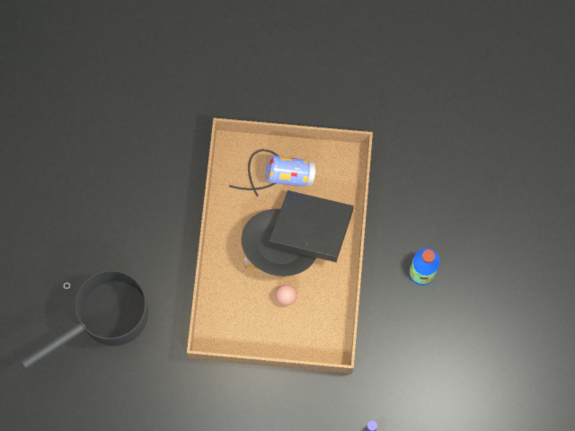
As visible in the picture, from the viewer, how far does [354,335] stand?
355.3 cm

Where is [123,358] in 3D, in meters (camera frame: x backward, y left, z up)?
(-3.610, 0.400, -0.350)

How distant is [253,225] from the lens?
3652mm

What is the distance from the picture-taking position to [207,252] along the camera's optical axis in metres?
3.683

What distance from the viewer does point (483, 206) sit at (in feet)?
12.220

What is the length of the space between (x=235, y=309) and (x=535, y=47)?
1041 millimetres

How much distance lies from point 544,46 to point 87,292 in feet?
4.381

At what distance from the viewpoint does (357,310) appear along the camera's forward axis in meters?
3.571

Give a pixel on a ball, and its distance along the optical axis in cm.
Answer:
(286,294), 360.0 cm

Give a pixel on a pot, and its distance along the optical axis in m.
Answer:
(104,312), 3.637 m

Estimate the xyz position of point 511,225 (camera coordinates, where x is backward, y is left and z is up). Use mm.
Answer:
(-3711, -562, -26)

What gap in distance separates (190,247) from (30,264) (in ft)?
1.315

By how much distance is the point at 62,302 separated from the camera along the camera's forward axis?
364.8 centimetres

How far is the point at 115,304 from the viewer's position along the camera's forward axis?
3643 mm

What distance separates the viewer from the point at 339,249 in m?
3.584

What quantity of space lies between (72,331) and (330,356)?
626 mm
